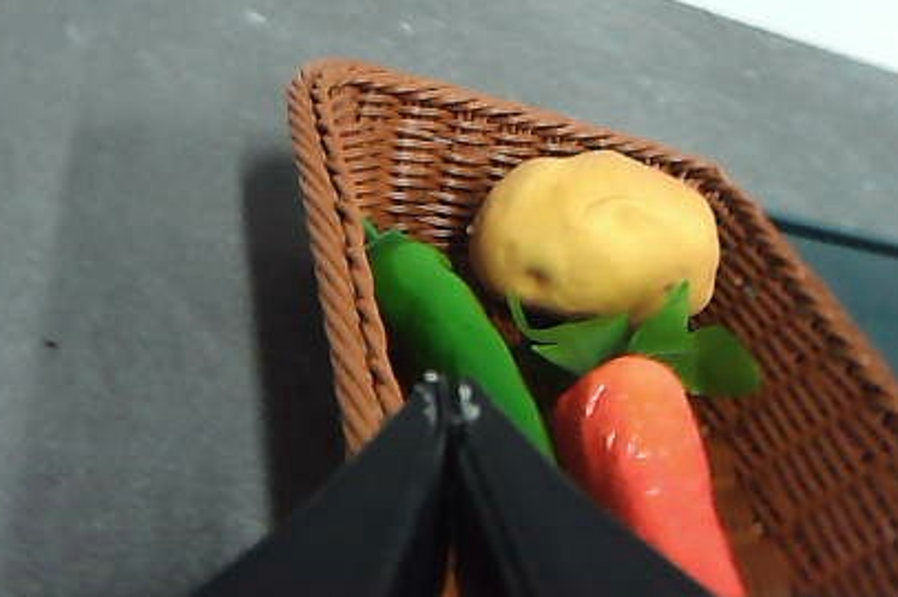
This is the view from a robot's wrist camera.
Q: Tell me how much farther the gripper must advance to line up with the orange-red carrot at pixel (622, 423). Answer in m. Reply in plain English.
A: The forward distance from the fingertips along the gripper's pointing direction to the orange-red carrot at pixel (622, 423) is 0.127m.
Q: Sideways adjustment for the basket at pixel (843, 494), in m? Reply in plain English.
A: The lateral move that lines the hand up with the basket at pixel (843, 494) is 0.122m to the right.
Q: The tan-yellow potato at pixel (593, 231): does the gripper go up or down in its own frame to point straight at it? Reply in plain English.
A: In the tool frame, the vertical direction toward the tan-yellow potato at pixel (593, 231) is down.
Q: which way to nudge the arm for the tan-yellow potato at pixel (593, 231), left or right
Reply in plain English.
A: With the gripper as reference, the tan-yellow potato at pixel (593, 231) sits to the right.
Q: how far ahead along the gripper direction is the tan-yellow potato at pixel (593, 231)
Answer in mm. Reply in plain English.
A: The remaining forward travel before the fingers are even with the tan-yellow potato at pixel (593, 231) is 202mm.
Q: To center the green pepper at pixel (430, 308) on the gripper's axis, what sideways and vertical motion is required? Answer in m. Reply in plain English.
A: The alignment correction needed for the green pepper at pixel (430, 308) in the gripper's frame is 0.006m to the left and 0.061m down.
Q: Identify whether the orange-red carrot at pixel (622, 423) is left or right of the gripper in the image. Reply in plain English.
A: To bring the tool in line with the orange-red carrot at pixel (622, 423), nudge it right.
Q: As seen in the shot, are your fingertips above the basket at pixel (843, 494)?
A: Yes.
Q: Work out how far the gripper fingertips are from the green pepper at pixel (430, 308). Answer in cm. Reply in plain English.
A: The green pepper at pixel (430, 308) is located 16.7cm from the end effector's fingertips.
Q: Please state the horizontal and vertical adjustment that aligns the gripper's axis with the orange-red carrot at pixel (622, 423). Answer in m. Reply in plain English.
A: To line the gripper up with the orange-red carrot at pixel (622, 423) in its own frame, it should move 0.048m to the right and 0.083m down.
